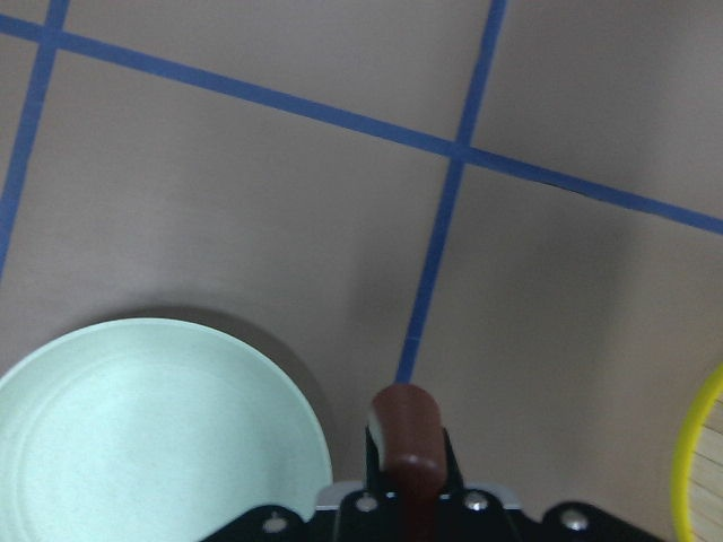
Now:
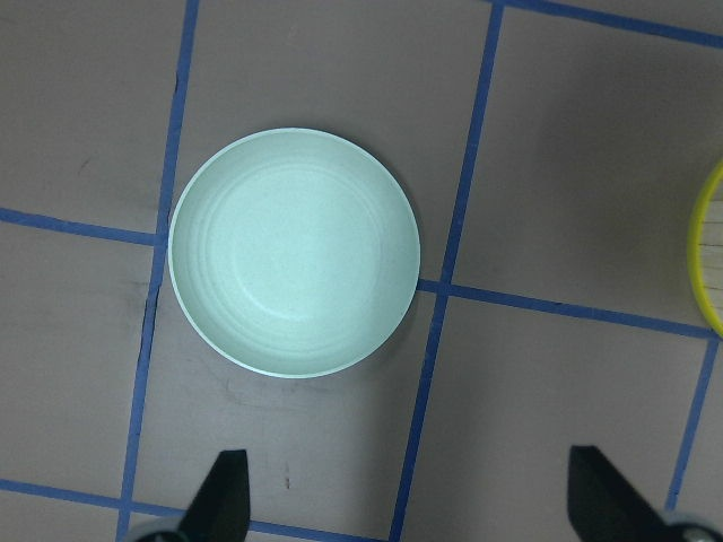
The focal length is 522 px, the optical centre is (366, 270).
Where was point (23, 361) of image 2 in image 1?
out of view
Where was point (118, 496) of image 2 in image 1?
out of view
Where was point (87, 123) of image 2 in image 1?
out of view
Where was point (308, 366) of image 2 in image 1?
out of view
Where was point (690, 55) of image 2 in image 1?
[688, 241]
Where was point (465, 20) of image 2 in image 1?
[413, 178]
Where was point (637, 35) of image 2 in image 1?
[627, 212]
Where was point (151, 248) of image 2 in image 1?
out of view
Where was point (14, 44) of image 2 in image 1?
out of view
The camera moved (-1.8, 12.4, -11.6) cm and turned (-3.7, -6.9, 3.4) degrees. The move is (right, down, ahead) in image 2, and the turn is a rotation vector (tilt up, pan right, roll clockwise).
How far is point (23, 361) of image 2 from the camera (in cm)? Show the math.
Match in image 1: out of view, so can't triangulate
Estimated depth ≈ 45.2 cm
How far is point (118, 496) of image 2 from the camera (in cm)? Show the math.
Match in image 1: out of view, so can't triangulate
Estimated depth ≈ 46.7 cm
